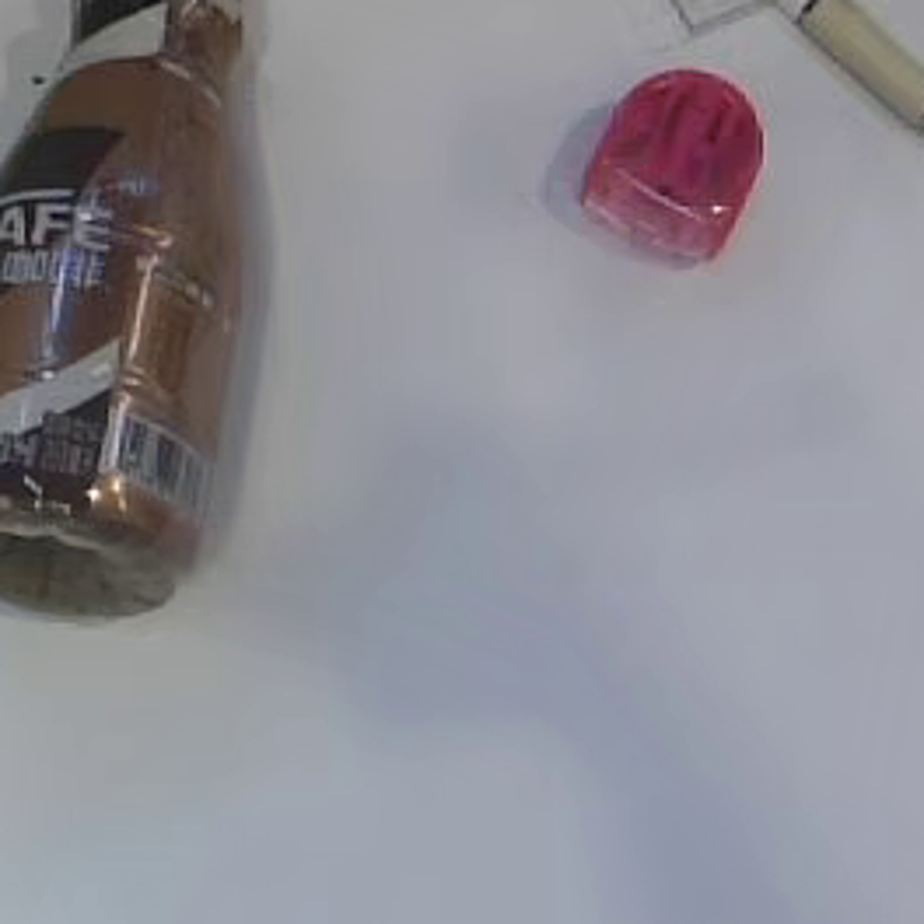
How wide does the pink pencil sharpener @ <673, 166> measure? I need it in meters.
It's about 0.04m across.
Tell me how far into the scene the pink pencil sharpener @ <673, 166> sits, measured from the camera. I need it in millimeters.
Looks like 395mm.
